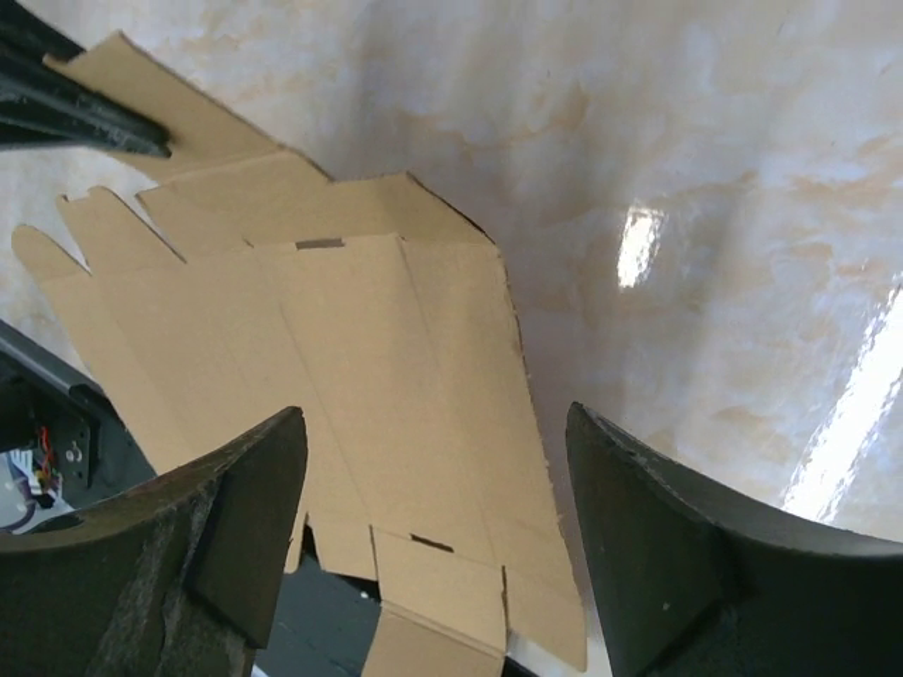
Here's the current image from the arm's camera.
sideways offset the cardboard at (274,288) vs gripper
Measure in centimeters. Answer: Looks like 7.8 centimeters to the left.
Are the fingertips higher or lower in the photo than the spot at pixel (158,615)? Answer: In the photo, the fingertips appear higher than the spot at pixel (158,615).
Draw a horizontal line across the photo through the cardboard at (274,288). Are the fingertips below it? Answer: Yes.
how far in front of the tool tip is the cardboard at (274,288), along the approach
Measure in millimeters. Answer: About 104 millimeters.
